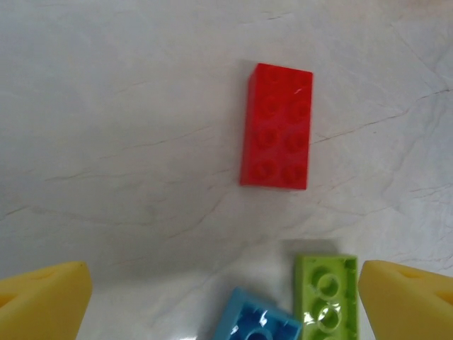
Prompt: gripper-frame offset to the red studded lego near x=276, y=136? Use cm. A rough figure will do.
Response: right 3 centimeters / up 3 centimeters / forward 7 centimeters

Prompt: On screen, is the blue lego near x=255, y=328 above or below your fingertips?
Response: below

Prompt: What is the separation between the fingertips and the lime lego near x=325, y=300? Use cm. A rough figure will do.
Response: 8 centimeters

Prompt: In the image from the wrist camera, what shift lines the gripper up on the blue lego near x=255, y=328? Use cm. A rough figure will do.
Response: right 1 centimeter and down 5 centimeters

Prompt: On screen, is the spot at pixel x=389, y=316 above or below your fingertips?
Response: below

